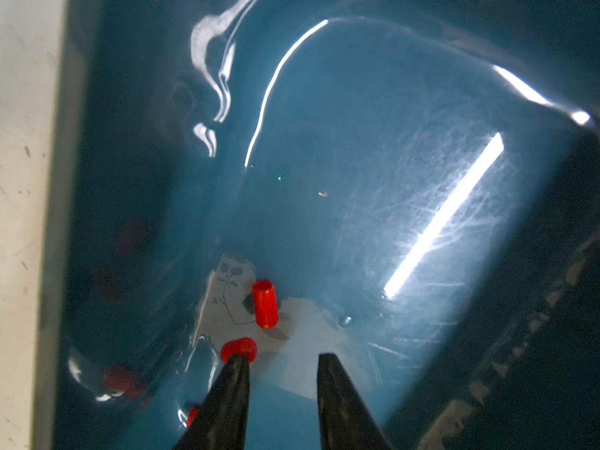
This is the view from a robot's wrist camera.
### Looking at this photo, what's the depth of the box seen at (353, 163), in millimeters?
101 millimeters.

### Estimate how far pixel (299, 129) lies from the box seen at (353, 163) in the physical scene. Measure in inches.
1.0 inches.

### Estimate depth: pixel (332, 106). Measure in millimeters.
95 millimeters.

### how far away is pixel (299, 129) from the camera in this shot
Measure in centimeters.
9.8 centimeters.

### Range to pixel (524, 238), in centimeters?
10.6 centimeters.

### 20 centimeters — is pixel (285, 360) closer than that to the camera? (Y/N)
Y.

